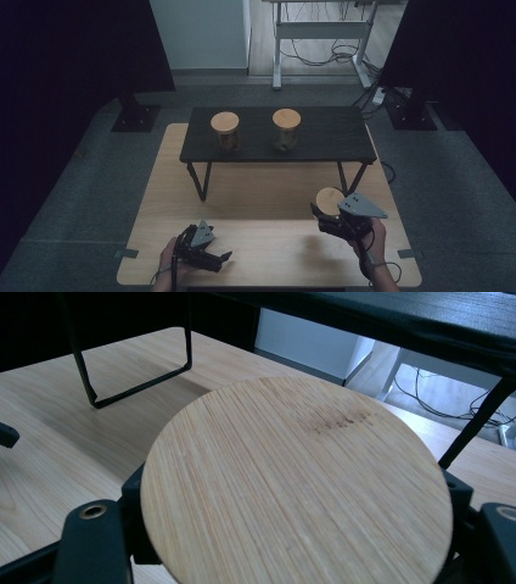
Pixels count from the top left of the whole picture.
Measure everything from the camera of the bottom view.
Pick the nearer of the point at [102, 365] and the point at [194, 526].
(A) the point at [194, 526] (B) the point at [102, 365]
=> A
What's the camera depth reading for the lid at [299, 474]?
(A) 11.1 cm (B) 7.0 cm (C) 4.4 cm
=> B
Work out which of the point at [124, 516] and the point at [79, 367] is closer to the camera.
(A) the point at [124, 516] (B) the point at [79, 367]
=> A
Say the depth of the point at [431, 401].
(A) 186.6 cm (B) 728.3 cm (C) 462.6 cm (D) 293.8 cm
=> A
The point at [236, 436]: less than 10 cm from camera?
(A) Yes (B) No
=> A
How far back from the lens is the point at [37, 374]?
(A) 16.8 cm (B) 73.6 cm (C) 45.0 cm (D) 27.5 cm
=> C
